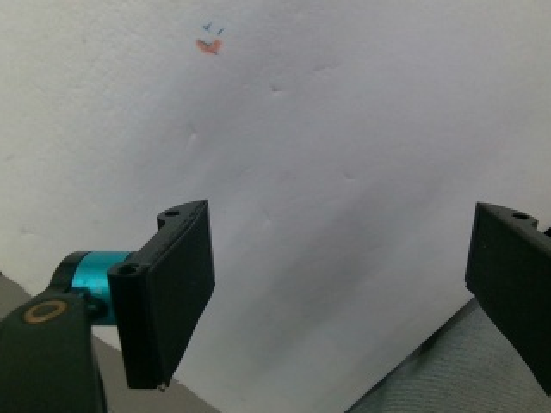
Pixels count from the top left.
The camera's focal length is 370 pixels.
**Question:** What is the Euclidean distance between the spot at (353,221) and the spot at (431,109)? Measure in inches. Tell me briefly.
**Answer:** Best guess: 2.1 inches.

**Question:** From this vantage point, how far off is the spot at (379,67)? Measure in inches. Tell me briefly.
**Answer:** I'd estimate 5.4 inches.

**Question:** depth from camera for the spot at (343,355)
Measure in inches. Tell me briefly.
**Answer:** That's 6.4 inches.

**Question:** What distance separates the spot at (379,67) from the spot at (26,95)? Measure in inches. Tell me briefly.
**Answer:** Roughly 5.5 inches in a straight line.

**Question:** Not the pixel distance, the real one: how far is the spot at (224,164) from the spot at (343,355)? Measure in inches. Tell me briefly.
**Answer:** They're about 3.8 inches apart.

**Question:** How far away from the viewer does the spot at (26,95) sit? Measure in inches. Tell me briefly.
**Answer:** Approximately 6.1 inches.

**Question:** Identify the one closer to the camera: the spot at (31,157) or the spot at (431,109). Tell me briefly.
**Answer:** The spot at (431,109) is nearer the lens.

